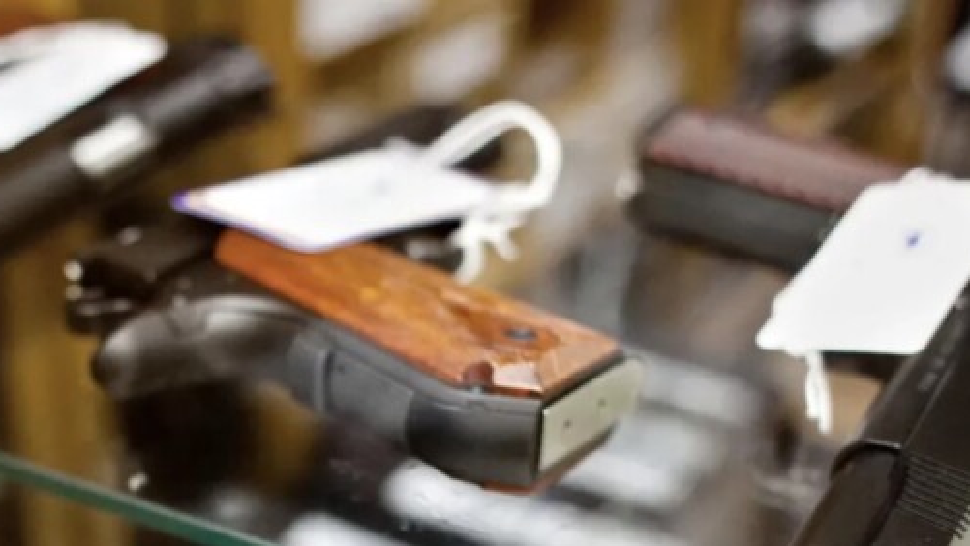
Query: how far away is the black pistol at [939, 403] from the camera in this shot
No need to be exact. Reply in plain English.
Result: That's 0.51 metres.
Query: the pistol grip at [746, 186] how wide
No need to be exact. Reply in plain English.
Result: Looks like 0.04 metres.
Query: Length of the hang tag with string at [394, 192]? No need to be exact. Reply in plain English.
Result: Around 0.10 metres long.
